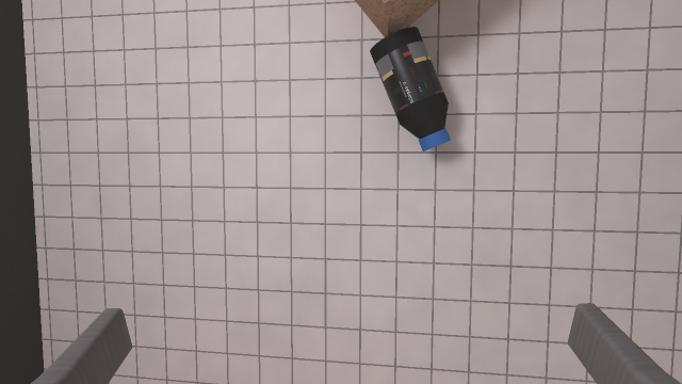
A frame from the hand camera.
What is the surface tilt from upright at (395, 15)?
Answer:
0 deg.
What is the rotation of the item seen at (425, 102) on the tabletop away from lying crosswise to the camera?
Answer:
67 deg.
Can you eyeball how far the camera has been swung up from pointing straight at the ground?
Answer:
10 deg.
